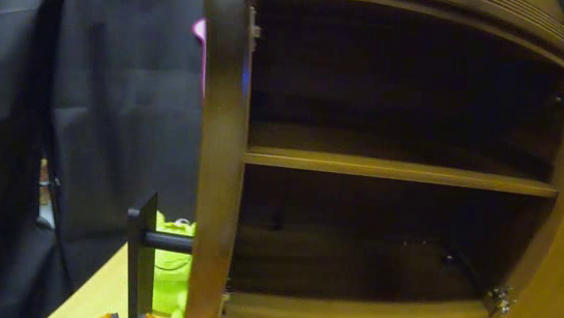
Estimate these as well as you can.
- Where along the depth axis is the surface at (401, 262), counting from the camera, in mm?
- 626 mm
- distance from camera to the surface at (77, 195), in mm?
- 602 mm
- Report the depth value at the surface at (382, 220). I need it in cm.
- 72.1 cm
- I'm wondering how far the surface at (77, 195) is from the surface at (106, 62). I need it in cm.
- 33.9 cm
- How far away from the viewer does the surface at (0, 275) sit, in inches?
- 18.3 in
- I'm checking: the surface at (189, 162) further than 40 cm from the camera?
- Yep
